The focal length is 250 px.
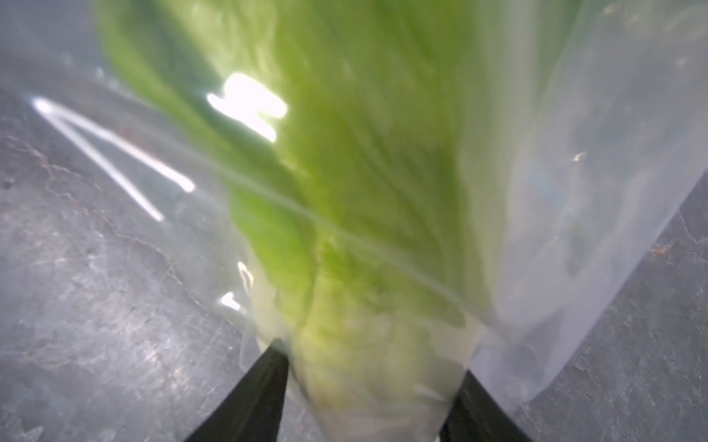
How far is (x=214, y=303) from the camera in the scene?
12.1cm

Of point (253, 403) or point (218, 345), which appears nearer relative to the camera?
point (253, 403)

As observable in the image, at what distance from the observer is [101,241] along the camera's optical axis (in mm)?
108

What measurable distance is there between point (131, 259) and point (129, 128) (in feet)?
0.179

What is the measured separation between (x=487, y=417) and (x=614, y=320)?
250mm

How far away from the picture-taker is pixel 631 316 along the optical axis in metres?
0.224

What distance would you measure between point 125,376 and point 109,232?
6.0 centimetres

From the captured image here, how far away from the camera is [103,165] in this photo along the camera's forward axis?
0.108 meters

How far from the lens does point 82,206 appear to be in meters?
0.106

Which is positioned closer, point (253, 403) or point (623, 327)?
point (253, 403)

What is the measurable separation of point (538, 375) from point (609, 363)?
0.085 metres

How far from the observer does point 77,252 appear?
4.15 inches

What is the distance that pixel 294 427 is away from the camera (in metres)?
0.133

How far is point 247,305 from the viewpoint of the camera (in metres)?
0.124

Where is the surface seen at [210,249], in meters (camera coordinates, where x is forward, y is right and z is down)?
(0.120, -0.071, 0.016)

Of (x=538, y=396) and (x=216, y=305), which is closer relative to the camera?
(x=216, y=305)

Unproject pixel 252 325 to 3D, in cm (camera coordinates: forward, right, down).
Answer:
(12.5, -5.2, 5.2)
